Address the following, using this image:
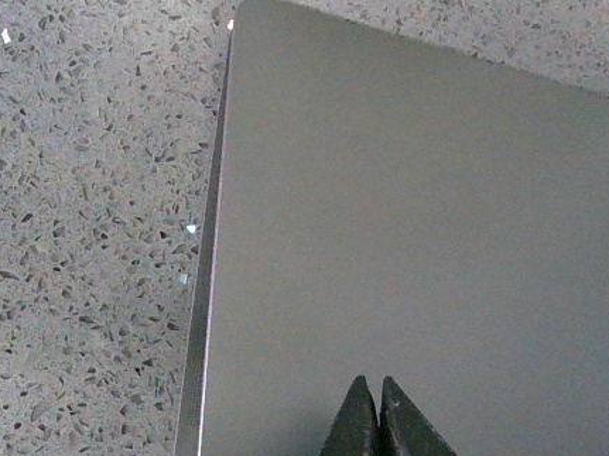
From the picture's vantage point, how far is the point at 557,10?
217mm

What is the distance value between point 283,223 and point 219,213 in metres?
0.017

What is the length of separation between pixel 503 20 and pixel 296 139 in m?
0.100

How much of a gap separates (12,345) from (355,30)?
0.436 feet

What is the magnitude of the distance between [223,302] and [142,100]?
0.199 ft

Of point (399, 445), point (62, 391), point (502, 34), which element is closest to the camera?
point (399, 445)

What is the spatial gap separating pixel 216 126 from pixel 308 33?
0.042 metres

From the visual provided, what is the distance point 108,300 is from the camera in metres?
0.146

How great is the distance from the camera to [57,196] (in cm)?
14.7

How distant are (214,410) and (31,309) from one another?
5.2 centimetres

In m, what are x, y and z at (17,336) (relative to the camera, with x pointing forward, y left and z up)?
(0.138, 0.071, -0.027)

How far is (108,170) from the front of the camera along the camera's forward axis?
15.2cm

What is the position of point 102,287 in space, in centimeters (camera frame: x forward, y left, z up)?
(14.6, 5.2, -1.6)

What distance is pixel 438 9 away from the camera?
19.8cm

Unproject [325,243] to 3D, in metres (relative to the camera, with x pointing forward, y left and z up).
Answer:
(0.152, -0.006, -0.004)

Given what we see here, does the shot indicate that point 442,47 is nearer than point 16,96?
No

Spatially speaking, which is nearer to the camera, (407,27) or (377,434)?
(377,434)

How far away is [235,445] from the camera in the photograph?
13.8cm

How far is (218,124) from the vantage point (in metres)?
0.159

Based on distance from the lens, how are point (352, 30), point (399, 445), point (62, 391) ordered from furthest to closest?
1. point (352, 30)
2. point (62, 391)
3. point (399, 445)

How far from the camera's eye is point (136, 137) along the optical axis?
156 millimetres

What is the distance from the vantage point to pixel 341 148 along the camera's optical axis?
0.539ft

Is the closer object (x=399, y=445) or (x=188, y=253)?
(x=399, y=445)
